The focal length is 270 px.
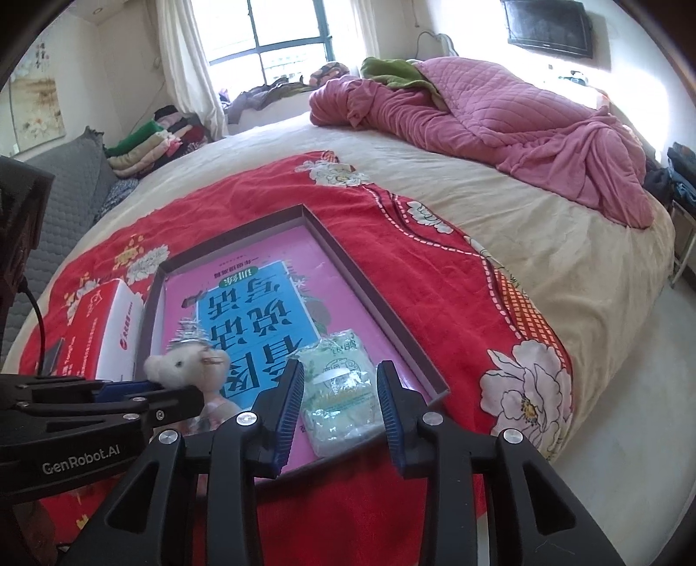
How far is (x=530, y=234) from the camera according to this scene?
0.282 metres

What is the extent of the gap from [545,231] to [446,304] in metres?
0.223

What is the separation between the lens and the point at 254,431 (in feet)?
0.231

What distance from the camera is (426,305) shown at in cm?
21.6

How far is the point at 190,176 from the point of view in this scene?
0.810 m

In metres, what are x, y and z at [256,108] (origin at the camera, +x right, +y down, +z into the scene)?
(-0.879, -1.931, 2.131)

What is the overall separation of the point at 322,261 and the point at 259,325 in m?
0.103

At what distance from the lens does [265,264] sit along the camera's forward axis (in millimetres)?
309

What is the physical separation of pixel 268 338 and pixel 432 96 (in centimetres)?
88.4

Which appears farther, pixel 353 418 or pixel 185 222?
pixel 185 222

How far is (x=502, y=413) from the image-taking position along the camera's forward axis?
15.1cm

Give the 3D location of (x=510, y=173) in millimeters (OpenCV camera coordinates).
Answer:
(338, -251, 422)

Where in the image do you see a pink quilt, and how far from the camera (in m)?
(500, 122), 0.437 m

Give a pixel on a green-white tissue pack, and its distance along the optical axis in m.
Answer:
[337,392], 0.158 m

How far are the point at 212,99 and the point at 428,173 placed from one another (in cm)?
245.0

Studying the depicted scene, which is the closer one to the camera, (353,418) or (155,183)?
(353,418)

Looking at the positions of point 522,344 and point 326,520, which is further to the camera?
point 522,344

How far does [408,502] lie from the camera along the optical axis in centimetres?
12.6

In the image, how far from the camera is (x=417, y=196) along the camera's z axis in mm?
381
